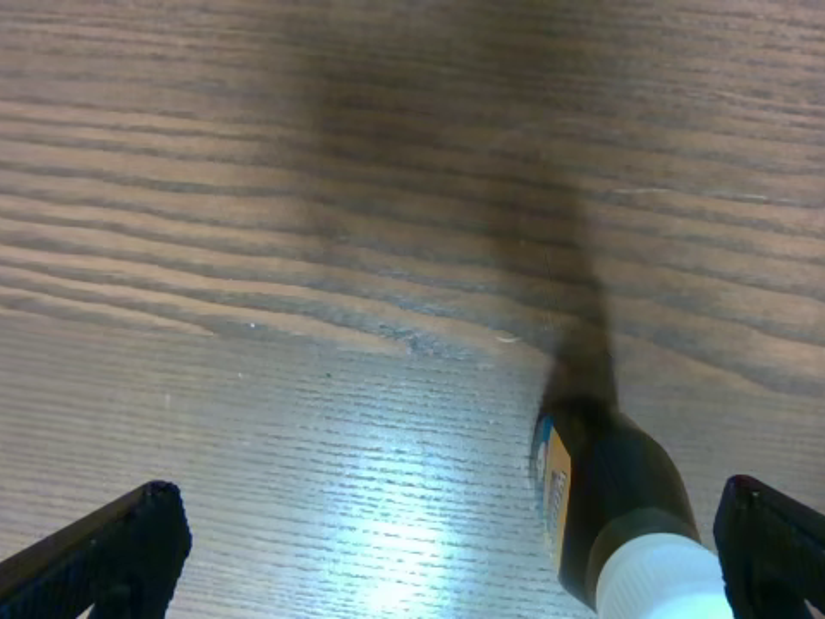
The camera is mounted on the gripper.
### my fingertips and the white cap @ x=660, y=582, less than 8.7 centimetres apart? Reply YES or NO.
YES

